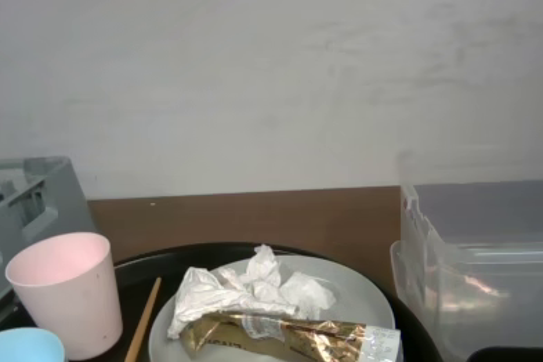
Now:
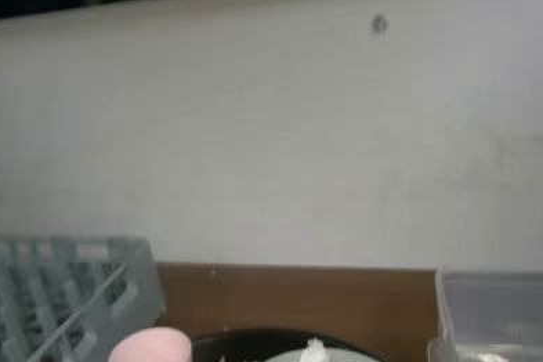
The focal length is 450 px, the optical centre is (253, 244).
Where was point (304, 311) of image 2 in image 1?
[253, 231]
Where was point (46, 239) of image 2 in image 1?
out of view
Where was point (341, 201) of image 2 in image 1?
[290, 110]
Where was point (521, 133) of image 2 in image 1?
[482, 17]
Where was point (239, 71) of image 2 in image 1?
out of view
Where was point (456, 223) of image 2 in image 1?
[415, 129]
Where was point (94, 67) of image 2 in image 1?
out of view
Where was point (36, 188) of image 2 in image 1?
out of view
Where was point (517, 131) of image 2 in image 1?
[477, 16]
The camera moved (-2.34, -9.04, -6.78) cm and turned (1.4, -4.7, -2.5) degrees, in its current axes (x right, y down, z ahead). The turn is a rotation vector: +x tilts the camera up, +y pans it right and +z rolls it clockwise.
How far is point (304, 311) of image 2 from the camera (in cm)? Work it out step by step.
Match in image 1: (253, 231)
Lens distortion: small
Without the rotation = (253, 231) rotated by (-1.4, 4.7, 2.5) degrees = (290, 243)
Shift in y = 243 − 311 = -68 px
Pixels from centre = 243 − 244 = -1 px
Depth = (focal length × move down − pixels from centre × move ahead) / shift = (450 × (-9.04) − (-1) × (-6.78)) / (-68) = (-4068 − 6.78) / (-68) = -4074.78 / (-68) = 59.9 cm
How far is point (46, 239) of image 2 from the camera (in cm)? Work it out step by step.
Match in image 1: out of view, so can't triangulate
Depth by eye ≈ 66.4 cm
